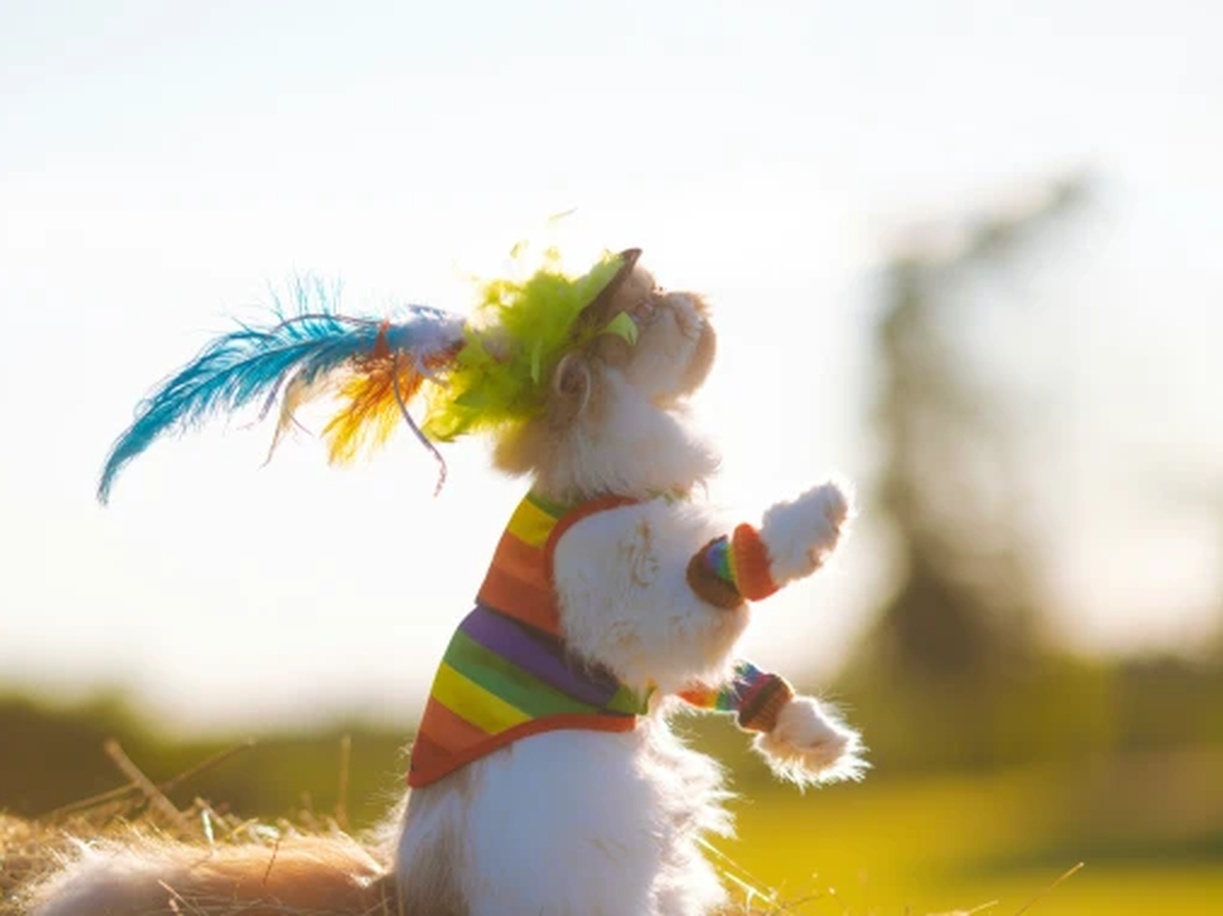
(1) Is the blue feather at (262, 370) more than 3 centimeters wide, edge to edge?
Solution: yes
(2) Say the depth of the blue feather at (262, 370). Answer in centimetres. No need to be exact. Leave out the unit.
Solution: 158
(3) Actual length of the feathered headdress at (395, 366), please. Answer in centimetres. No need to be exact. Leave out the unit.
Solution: 32
